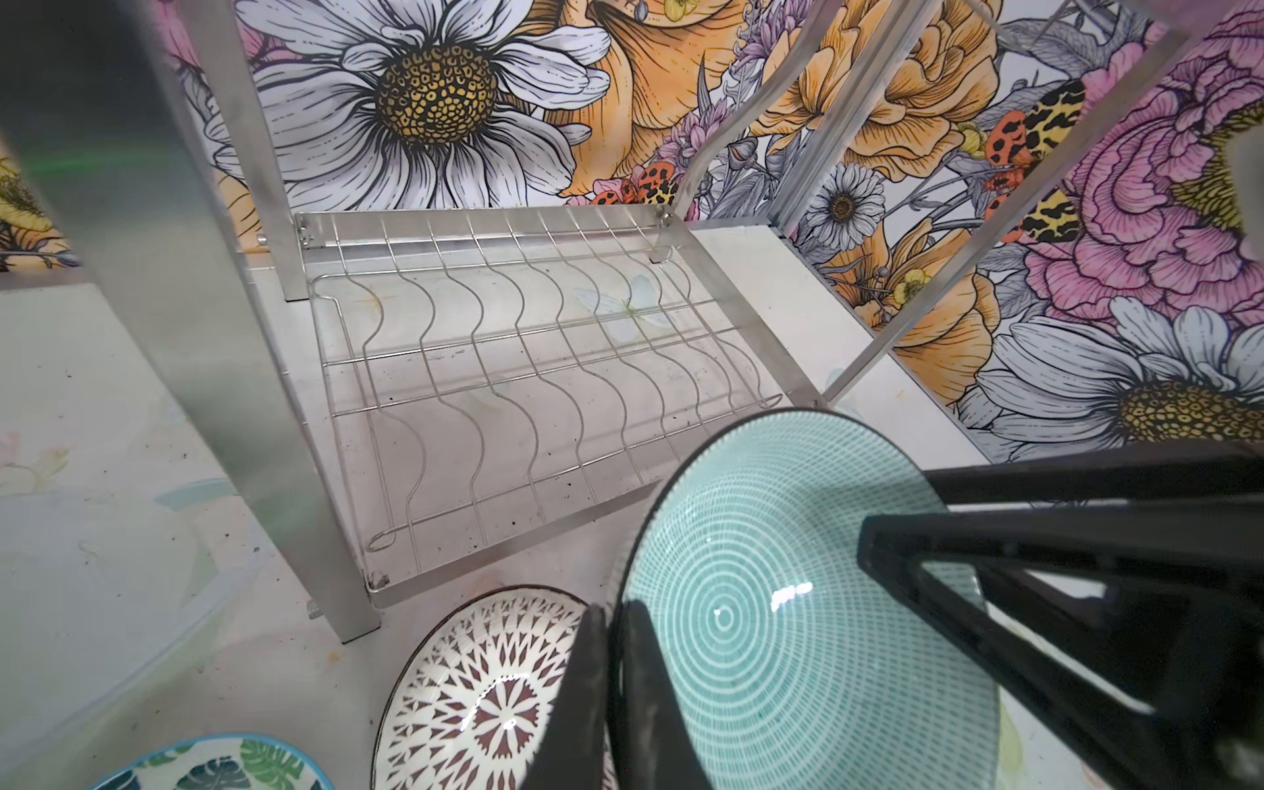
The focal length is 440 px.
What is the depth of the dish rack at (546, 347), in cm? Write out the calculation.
Actual size ~ 37.9 cm
Opposite edges: (332, 415), (710, 257)
Size in pixels = sqrt((710 - 332)**2 + (415 - 257)**2) = 410 px
Depth = focal length * actual size / size in pixels = 440 * 37.9 / 410 = 40.7 cm
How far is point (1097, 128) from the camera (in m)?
0.229
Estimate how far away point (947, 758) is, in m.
0.117
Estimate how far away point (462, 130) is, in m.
0.423
